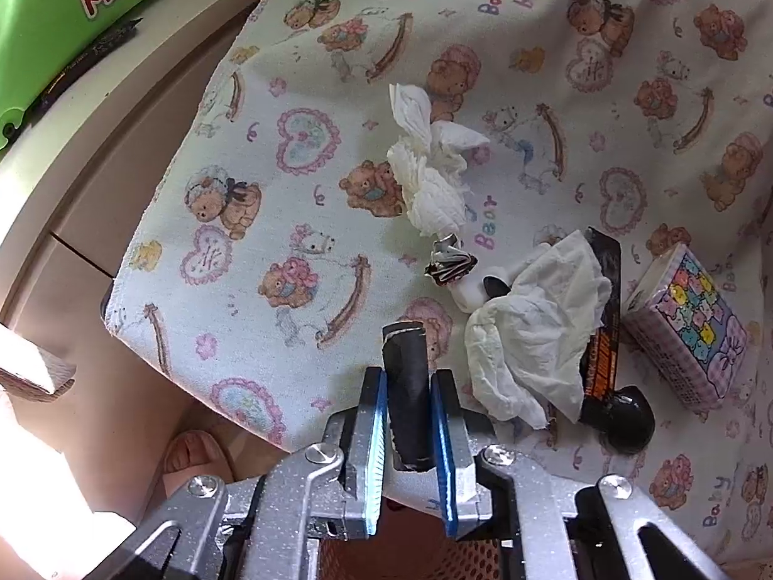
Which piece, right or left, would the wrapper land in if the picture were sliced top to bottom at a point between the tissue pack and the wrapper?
left
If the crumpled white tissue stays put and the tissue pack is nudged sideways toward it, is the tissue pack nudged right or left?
left
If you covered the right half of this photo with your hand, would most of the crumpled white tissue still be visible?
no
